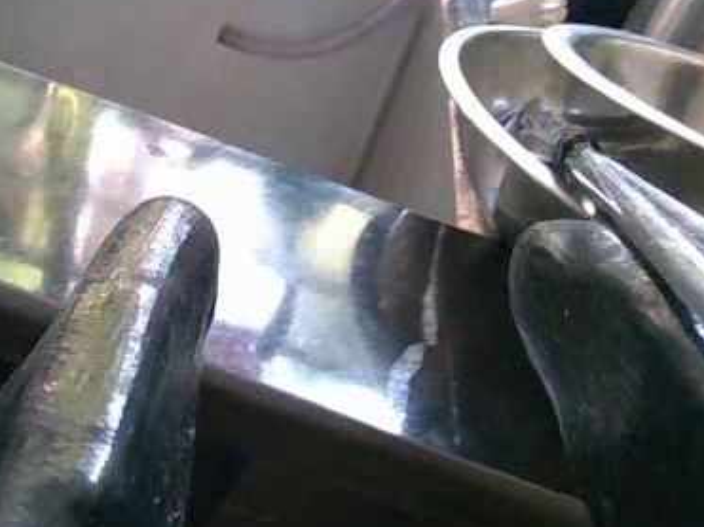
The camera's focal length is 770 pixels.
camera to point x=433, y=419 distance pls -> Roughly 128 mm
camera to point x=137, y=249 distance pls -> Roughly 80 mm
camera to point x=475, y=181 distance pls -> Roughly 176 mm
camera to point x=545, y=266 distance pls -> Roughly 94 mm
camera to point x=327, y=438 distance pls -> Roughly 122 mm
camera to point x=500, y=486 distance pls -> Roughly 124 mm
